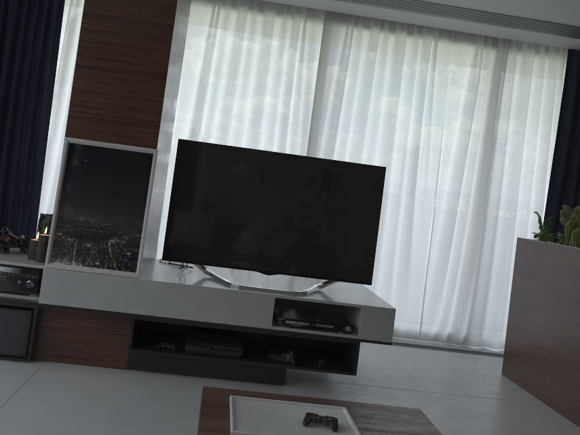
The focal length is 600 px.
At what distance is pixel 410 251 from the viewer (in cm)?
496

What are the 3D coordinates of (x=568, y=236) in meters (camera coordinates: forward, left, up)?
(3.78, -1.73, -0.11)

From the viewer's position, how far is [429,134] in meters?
4.91

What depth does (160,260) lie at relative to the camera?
397cm

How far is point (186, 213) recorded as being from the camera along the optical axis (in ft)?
11.3

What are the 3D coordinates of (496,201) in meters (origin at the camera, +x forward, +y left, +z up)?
(5.01, -1.71, 0.14)

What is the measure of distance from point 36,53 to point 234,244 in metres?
2.41

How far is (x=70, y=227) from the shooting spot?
10.5 ft

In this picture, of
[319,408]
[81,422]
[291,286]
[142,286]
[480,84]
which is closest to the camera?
[319,408]

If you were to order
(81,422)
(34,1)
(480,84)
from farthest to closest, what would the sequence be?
(480,84) → (34,1) → (81,422)

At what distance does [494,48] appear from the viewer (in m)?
4.98

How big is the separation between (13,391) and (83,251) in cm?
76

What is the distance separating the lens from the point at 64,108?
15.3 feet

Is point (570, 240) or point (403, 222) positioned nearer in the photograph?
point (570, 240)

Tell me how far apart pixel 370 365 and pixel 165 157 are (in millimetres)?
1921

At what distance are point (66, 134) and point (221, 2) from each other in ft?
6.90

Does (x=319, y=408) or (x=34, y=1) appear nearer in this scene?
(x=319, y=408)

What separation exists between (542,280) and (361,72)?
2.12m

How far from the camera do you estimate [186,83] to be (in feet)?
15.5

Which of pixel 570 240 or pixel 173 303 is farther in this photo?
pixel 570 240

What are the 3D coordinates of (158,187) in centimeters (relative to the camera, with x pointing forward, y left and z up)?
(361, 80, 18)

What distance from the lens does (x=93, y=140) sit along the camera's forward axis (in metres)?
3.21

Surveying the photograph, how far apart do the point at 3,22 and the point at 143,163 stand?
7.24 feet
